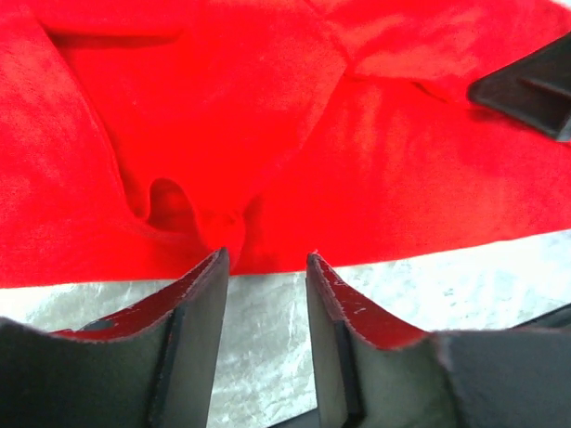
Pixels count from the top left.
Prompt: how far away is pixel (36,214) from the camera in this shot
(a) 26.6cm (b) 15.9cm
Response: b

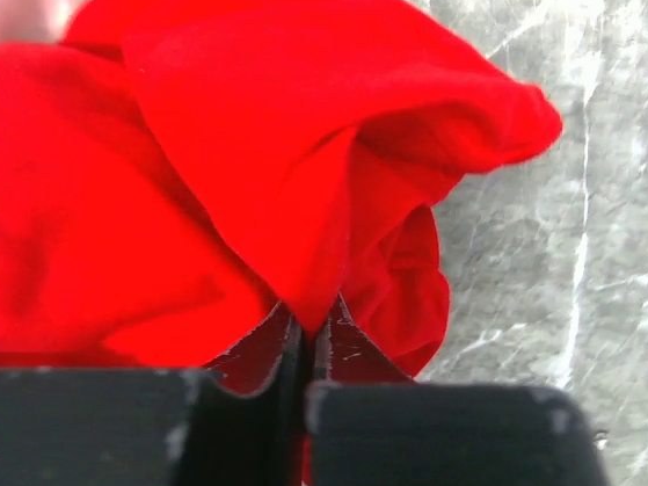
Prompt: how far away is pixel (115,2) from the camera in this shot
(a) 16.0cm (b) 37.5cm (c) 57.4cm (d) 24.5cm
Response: a

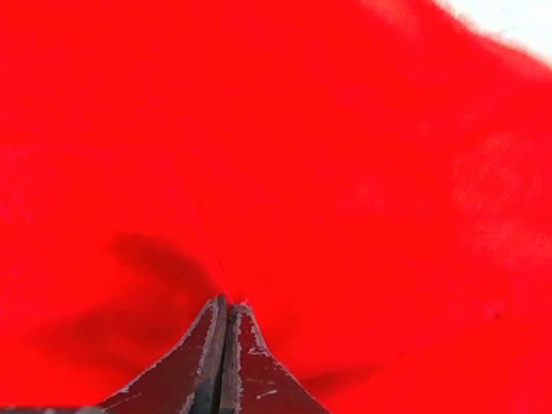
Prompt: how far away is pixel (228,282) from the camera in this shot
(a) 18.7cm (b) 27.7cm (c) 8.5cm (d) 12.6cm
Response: a

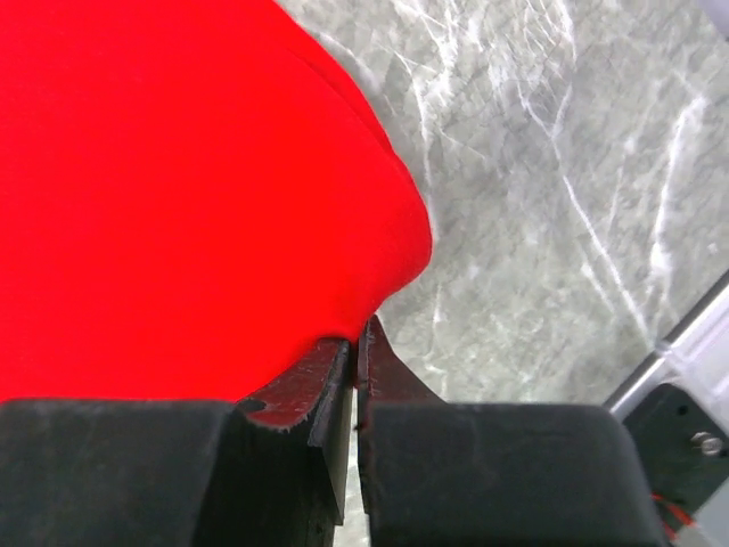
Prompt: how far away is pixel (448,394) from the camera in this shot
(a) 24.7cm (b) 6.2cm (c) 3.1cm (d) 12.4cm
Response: a

